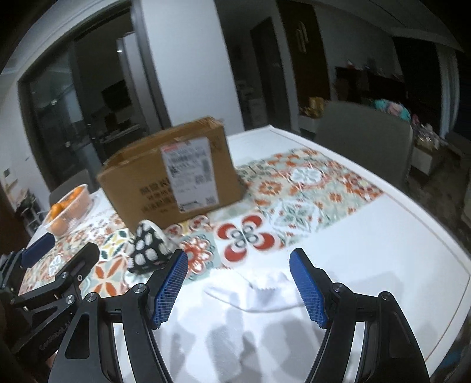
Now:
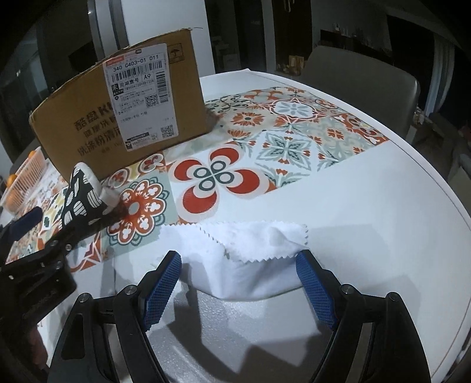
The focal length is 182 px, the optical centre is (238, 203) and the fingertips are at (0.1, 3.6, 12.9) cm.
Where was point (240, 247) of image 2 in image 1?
[259, 282]
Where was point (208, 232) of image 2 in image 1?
[240, 274]
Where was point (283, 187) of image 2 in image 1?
[290, 245]
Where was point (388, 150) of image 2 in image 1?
[380, 205]
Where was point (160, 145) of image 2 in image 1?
[204, 209]
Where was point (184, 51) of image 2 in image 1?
[220, 143]
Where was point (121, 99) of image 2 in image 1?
[177, 177]
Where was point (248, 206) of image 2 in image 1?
[266, 258]
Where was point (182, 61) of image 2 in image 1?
[219, 151]
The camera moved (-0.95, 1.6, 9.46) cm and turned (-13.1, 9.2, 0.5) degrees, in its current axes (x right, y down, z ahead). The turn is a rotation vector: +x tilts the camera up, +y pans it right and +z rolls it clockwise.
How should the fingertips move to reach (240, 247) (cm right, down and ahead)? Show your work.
In image 1: (259, 282)
Lens distortion: too large to triangulate
Estimated depth: about 11.8 cm
Right of the camera = (x - centre x) * depth / focal length = (240 - 238) * 11.8 / 182 = 0.1 cm
Down from the camera = (y - centre y) * depth / focal length = (247 - 203) * 11.8 / 182 = 2.9 cm
Offset = (right, down, depth) - fingertips = (0.1, 2.9, 11.8) - (0.1, 3.6, 12.9) = (0.0, -0.7, -1.1) cm
Is that point where the fingertips would close? yes
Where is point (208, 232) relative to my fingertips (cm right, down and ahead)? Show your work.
In image 1: (240, 274)
Lens distortion: small
With the camera's turn undone = (240, 274) rotated by (13.1, -9.2, -0.5) degrees = (212, 230)
Shift in x = 212 - 208 = 4 px, too small to triangulate
Estimated depth: about 13.4 cm
Right of the camera = (x - centre x) * depth / focal length = (208 - 238) * 13.4 / 182 = -2.2 cm
Down from the camera = (y - centre y) * depth / focal length = (232 - 203) * 13.4 / 182 = 2.1 cm
Offset = (right, down, depth) - fingertips = (-2.2, 2.1, 13.4) - (0.1, 3.6, 12.9) = (-2.3, -1.5, 0.5) cm
Is that point where the fingertips would close? maybe
